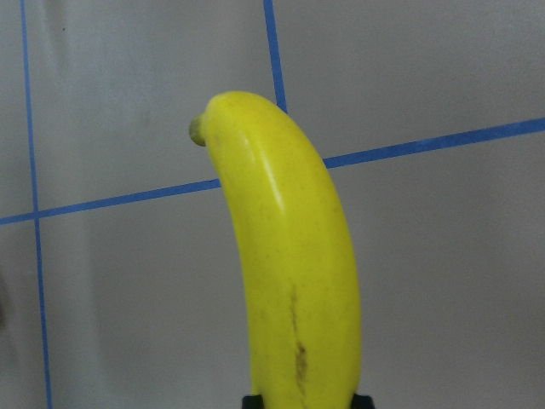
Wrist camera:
the spot at pixel (x=461, y=325)-to-spot at pixel (x=117, y=148) depth gap = 17.1 cm.
3D dist the spot at pixel (x=305, y=283) to the spot at pixel (x=38, y=63) = 61.0 cm.
the spot at pixel (x=112, y=168) / the spot at pixel (x=289, y=247) distance = 43.9 cm.
the spot at pixel (x=289, y=247) distance to camera = 11.4 cm.
distance from camera to the spot at pixel (x=112, y=168) = 49.7 cm.
